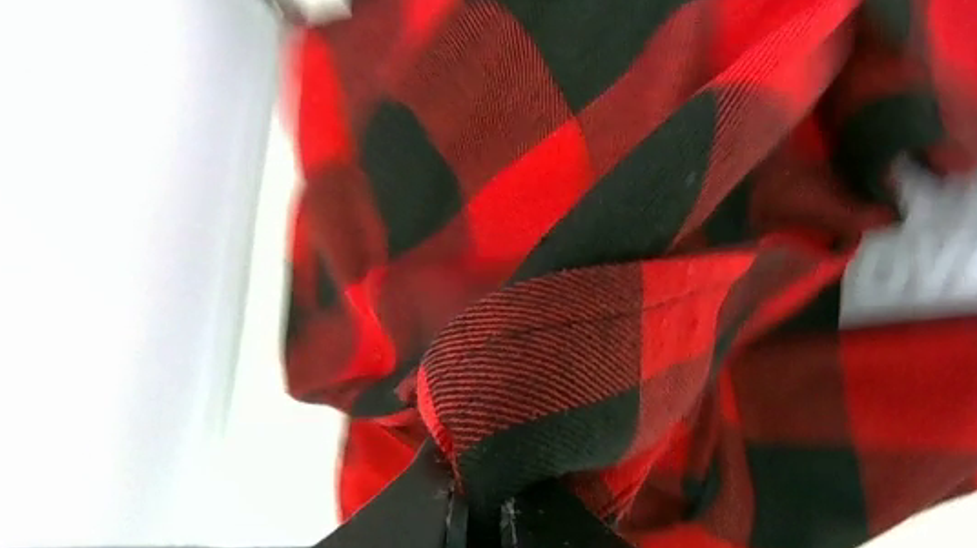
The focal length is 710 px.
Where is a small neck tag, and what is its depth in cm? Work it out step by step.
Location: (968, 252)
Edges: (946, 179), (946, 317)
Apparent size = 317 − 179 = 138 px
Actual size ≈ 4.4 cm
Distance = focal length × actual size ÷ apparent size = 710 × 4.4 ÷ 138 = 22.6 cm
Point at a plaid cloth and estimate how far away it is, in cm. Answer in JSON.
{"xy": [640, 284], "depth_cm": 11.5}
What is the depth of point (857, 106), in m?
0.218
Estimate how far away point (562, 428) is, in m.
0.103
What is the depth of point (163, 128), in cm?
41.7
